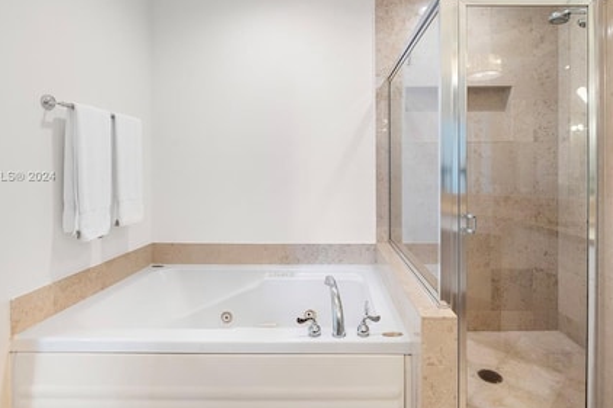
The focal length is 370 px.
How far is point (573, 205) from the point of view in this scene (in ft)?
4.75

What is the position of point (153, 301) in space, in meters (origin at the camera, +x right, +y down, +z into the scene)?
(-0.90, 0.57, 2.35)

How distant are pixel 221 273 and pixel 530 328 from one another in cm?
180

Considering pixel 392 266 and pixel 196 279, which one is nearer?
pixel 392 266

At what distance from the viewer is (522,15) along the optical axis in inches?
54.1

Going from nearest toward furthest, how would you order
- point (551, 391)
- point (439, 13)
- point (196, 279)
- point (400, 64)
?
point (439, 13) → point (551, 391) → point (400, 64) → point (196, 279)

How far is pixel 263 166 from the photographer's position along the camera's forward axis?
2503 mm

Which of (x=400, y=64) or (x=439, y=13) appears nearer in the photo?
(x=439, y=13)

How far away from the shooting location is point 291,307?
93.3 inches

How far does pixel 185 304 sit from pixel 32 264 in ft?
3.19

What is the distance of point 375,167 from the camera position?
96.0 inches

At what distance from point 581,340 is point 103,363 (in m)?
1.87

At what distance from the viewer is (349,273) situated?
2357 mm

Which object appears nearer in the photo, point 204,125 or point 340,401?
point 340,401

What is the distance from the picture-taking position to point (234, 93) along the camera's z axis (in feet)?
8.13

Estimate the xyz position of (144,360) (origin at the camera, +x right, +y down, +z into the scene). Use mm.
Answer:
(-606, 587, 1511)

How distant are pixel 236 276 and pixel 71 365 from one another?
3.43 ft

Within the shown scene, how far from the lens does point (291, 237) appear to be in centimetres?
252

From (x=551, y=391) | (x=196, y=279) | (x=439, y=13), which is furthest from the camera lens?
(x=196, y=279)

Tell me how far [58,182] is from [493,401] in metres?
2.13

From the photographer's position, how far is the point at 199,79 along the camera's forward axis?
2.49 m

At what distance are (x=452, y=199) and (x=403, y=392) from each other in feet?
2.48

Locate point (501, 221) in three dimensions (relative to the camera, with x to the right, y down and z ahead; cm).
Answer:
(95, 8, 173)
